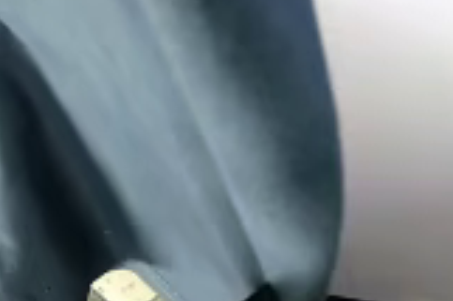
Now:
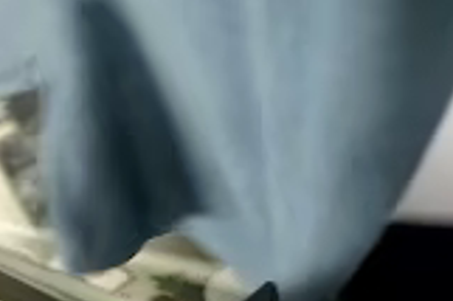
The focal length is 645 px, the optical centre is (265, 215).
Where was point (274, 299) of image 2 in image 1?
on the gripper
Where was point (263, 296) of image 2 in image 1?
on the gripper
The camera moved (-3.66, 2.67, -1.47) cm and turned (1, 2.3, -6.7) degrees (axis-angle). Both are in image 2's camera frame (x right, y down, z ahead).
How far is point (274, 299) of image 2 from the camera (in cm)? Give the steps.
Same point in image 1: it moves with the camera, so can't triangulate
Depth ≈ 18.0 cm
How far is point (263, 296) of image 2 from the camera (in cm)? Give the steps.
Same point in image 1: it moves with the camera, so can't triangulate
Depth ≈ 18.2 cm
